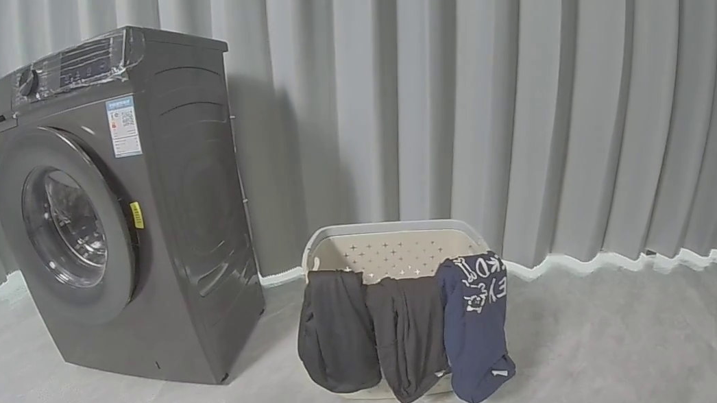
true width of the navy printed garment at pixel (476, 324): 12.3 centimetres
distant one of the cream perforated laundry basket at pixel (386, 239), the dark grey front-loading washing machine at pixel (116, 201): The cream perforated laundry basket
